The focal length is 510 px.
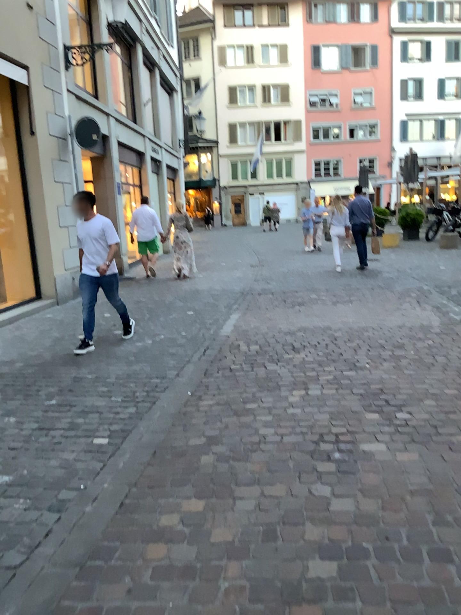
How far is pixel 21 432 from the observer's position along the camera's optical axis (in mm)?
3336

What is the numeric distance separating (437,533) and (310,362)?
2.38 metres

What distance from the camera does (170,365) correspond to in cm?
464

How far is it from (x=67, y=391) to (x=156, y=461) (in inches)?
58.4

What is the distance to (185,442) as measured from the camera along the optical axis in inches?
122

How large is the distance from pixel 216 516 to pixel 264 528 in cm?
24

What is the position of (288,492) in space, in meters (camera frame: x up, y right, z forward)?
(-0.90, 0.27, 2.39)

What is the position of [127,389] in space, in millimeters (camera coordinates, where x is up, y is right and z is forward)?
(-703, -813, 4074)

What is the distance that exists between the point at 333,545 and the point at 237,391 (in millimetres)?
1892

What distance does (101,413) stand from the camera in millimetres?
3604

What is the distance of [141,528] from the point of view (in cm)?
222

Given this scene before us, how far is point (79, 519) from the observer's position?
2344 millimetres

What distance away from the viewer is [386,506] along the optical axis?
2.22 m

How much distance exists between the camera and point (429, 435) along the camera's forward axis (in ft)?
9.48

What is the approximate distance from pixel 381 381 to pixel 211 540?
214 centimetres

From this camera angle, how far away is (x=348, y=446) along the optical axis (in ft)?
9.20

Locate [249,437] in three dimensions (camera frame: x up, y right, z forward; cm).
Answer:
(-81, 12, 304)

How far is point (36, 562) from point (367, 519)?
1.37 metres
